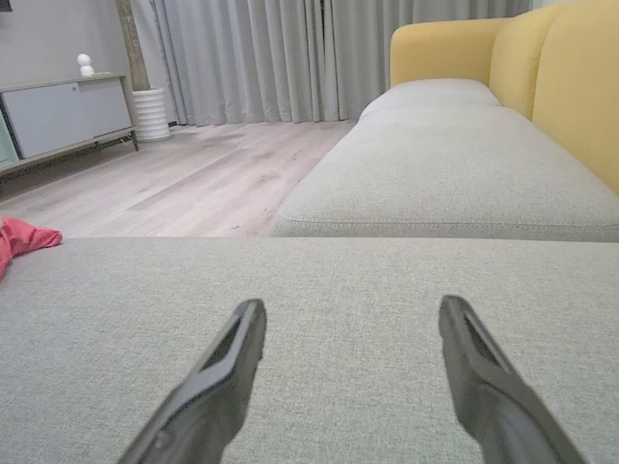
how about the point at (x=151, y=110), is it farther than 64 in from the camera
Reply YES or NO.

YES

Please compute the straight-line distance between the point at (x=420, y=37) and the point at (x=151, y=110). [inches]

77

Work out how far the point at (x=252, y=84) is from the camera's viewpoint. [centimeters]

390

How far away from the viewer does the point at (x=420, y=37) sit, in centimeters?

262

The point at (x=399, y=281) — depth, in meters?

0.35

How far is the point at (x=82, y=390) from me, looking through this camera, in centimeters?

27

